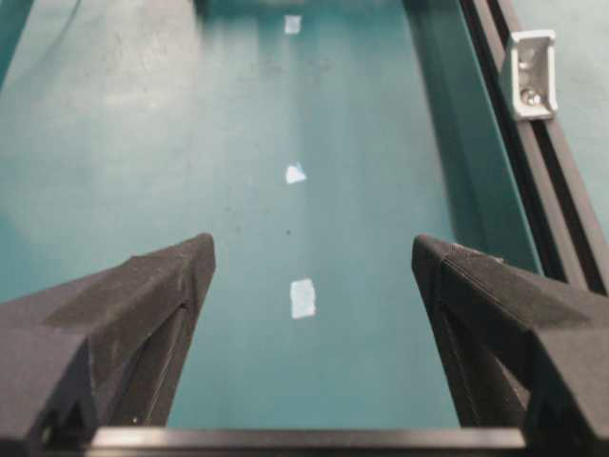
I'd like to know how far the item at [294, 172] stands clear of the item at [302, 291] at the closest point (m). Around 0.056 m.
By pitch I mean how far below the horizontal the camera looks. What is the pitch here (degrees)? Around 54°.
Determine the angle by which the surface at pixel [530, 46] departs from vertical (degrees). Around 10°.
